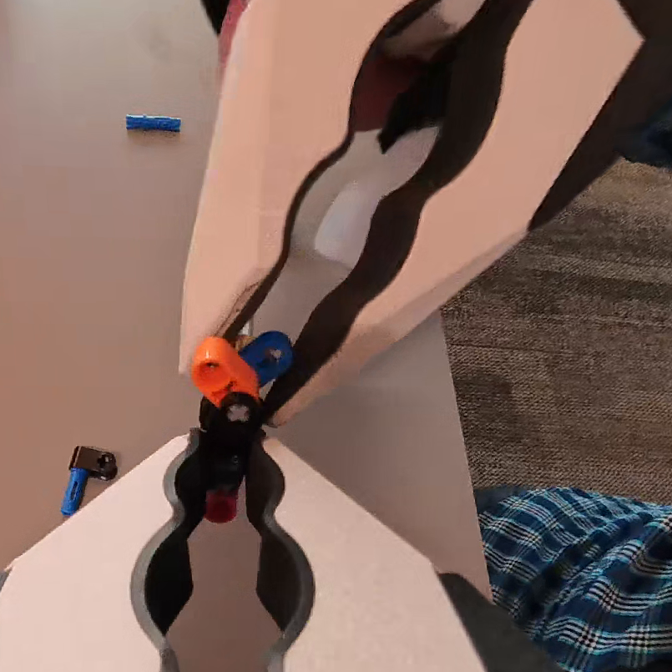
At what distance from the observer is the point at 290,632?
0.264 feet

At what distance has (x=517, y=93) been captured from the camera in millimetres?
149

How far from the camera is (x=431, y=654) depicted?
0.252ft

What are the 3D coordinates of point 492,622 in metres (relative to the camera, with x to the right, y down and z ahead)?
(0.020, 0.037, 0.084)

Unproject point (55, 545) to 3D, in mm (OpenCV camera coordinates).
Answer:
(-41, 31, 90)

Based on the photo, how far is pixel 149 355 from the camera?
9.96 inches

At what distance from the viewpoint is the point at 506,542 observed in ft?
1.24

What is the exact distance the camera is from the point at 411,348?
290 millimetres

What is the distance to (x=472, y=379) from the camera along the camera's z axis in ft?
4.25

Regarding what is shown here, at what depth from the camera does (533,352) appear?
1377 mm

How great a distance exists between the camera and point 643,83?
6.36 inches

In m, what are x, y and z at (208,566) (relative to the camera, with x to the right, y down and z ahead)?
(-0.042, 0.077, 0.208)
